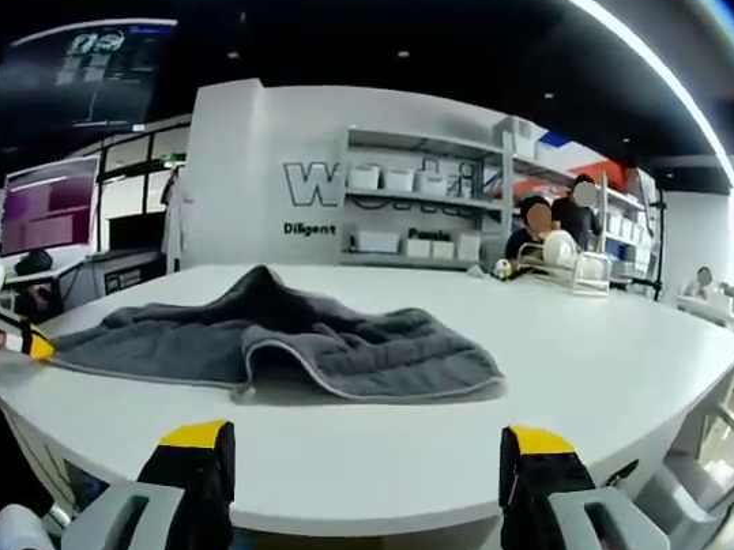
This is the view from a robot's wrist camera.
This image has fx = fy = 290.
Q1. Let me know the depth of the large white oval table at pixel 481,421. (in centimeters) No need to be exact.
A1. 23 cm

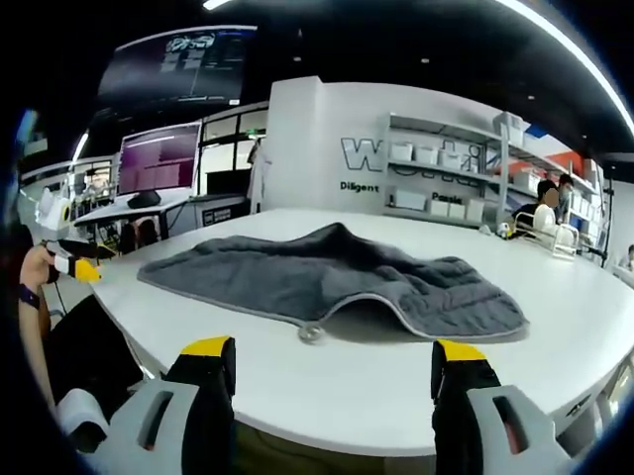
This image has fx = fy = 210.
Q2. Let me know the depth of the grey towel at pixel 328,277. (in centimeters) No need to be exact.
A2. 32 cm

